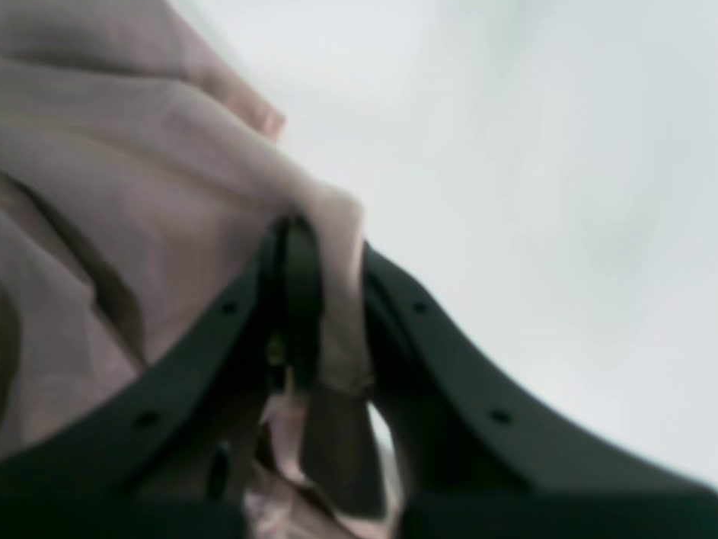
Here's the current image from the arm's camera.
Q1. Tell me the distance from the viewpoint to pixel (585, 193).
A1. 21.8 centimeters

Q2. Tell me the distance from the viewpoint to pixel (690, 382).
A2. 21.0 centimeters

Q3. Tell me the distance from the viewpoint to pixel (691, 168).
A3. 22.0 centimeters

